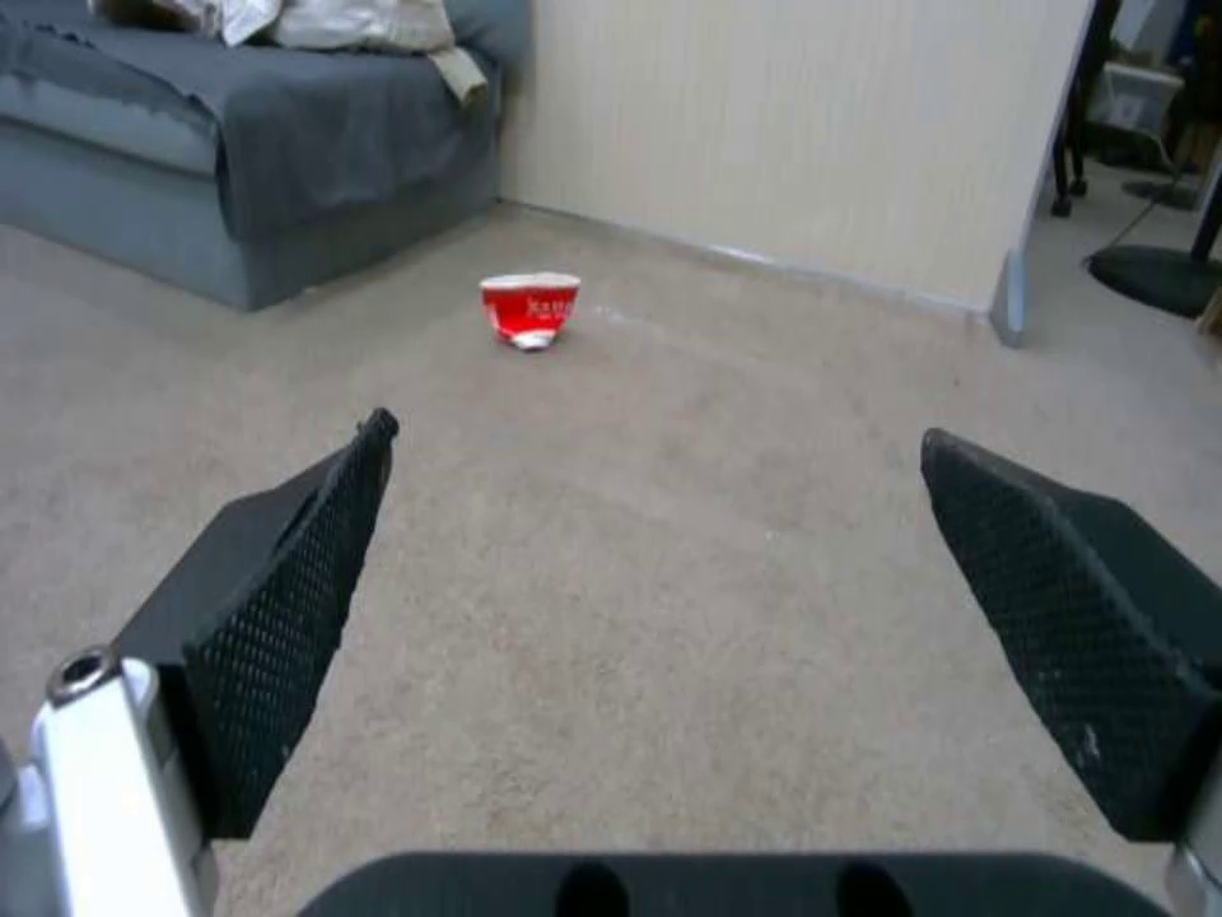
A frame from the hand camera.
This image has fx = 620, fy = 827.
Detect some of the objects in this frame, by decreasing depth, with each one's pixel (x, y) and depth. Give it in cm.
black round stand base: [1170, 280]; 149.0 cm
gray blanket: [304, 135]; 99.9 cm
red paper bowl: [528, 311]; 99.1 cm
gray bed: [245, 178]; 91.8 cm

